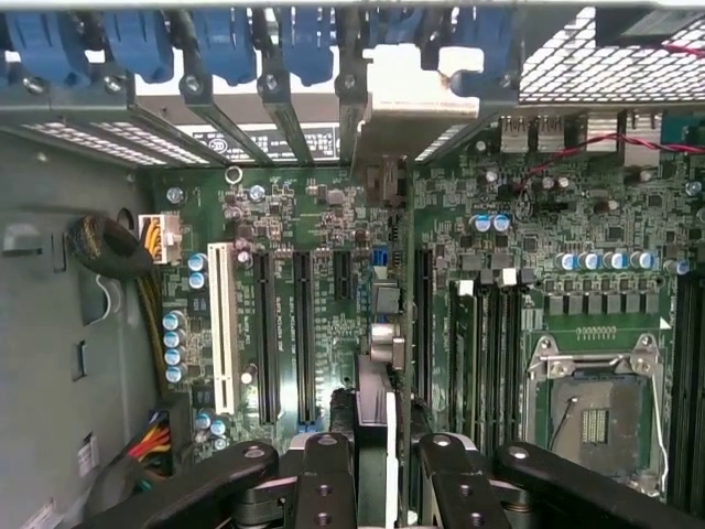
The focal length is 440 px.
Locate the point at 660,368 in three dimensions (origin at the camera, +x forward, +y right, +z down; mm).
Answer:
(234, 168, 54)

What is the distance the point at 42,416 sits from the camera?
0.15 metres

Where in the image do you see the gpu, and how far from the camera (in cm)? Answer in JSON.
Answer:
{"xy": [375, 435], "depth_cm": 11.8}

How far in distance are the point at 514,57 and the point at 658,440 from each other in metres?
0.23

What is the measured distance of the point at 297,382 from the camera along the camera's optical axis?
0.747ft

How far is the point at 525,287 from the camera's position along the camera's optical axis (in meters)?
0.21

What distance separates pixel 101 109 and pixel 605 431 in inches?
10.73

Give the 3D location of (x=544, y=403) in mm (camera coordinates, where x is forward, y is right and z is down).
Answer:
(233, 105, 73)

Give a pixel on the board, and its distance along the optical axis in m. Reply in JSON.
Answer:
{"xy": [518, 288], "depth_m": 0.216}

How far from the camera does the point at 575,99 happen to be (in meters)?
0.18

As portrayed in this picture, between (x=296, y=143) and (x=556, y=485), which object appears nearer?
(x=556, y=485)

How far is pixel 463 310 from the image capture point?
22.4cm

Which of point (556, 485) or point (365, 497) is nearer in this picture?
point (556, 485)

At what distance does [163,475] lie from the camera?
205 mm

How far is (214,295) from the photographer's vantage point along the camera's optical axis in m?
0.21

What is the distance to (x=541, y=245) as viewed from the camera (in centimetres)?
22.7

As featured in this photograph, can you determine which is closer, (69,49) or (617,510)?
(617,510)

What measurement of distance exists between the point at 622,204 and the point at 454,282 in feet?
0.32

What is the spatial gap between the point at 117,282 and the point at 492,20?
171 mm
